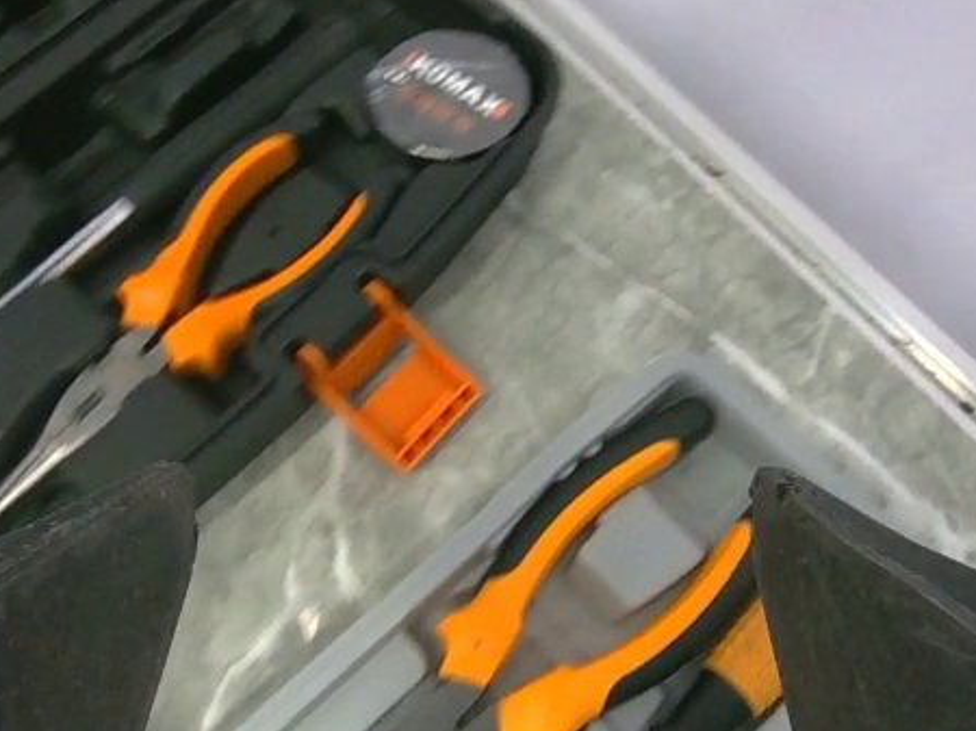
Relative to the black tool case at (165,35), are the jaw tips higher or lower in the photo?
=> Lower.
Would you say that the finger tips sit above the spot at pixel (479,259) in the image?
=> No.
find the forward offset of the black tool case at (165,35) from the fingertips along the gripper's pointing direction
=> Approximately 8.6 inches.
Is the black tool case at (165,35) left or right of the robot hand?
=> Left.
